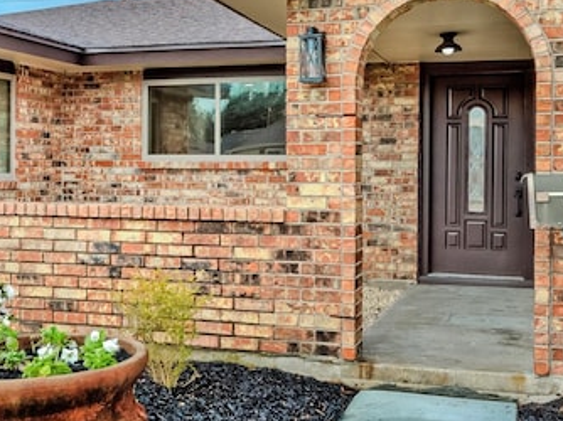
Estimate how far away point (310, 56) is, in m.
5.07
